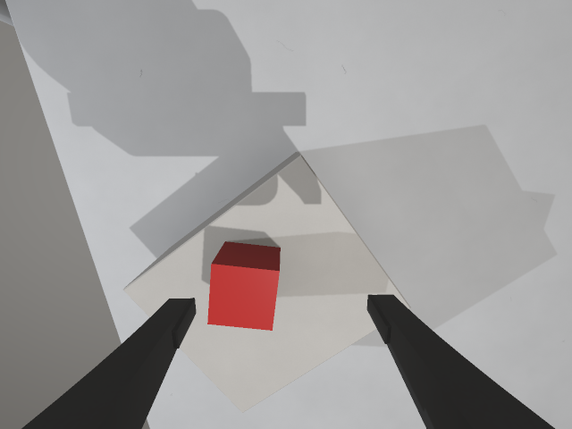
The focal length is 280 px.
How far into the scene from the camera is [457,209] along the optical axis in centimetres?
23.7

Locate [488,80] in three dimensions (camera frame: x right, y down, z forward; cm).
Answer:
(15.2, -10.0, 21.4)

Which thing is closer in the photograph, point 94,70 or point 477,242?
point 94,70

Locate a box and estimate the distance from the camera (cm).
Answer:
[307, 290], 17.0 cm

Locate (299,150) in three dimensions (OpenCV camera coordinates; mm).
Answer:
(11, -50, 225)

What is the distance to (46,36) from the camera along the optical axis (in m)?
0.205

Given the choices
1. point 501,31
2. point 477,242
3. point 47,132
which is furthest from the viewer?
point 47,132

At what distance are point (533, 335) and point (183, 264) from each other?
318 millimetres

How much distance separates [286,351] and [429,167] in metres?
0.176

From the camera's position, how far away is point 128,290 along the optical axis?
170 millimetres

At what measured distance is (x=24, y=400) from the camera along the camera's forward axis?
4.022 ft

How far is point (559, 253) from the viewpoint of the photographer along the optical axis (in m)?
0.246

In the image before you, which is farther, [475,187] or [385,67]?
[475,187]

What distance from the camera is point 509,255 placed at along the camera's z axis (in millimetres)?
247

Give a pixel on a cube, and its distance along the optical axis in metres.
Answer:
[244,286], 0.135 metres

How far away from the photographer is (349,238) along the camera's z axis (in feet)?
0.535

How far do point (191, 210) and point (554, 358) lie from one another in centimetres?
36.4

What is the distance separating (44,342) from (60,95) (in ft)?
4.561

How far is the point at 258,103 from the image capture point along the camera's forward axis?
0.710 feet
